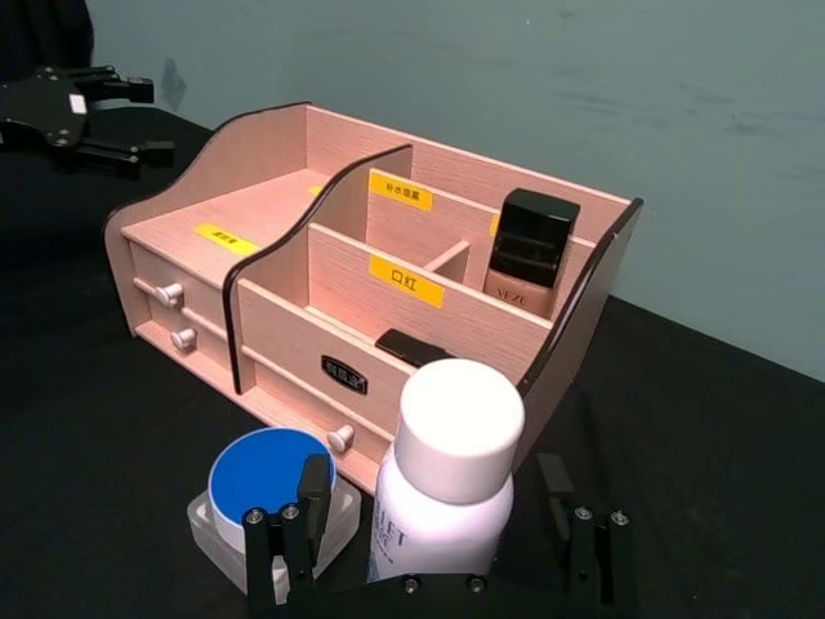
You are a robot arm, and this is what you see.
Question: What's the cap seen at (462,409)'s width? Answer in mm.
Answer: About 32 mm

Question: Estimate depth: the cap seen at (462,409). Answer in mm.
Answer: About 140 mm

